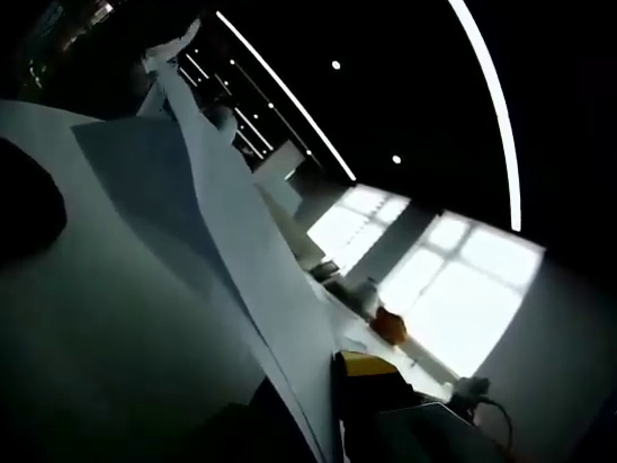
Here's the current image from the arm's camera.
**Question:** Determine the additional camera distance of point [441, 213] over point [483, 233].
**Answer:** About 0.63 meters.

**Question:** Please verify whether the lens is less than 9 meters from point [186, 60]. Return a boolean.
**Answer:** True

**Question:** How far is point [438, 328] from where the picture was taken?
**Answer:** About 2.11 meters.

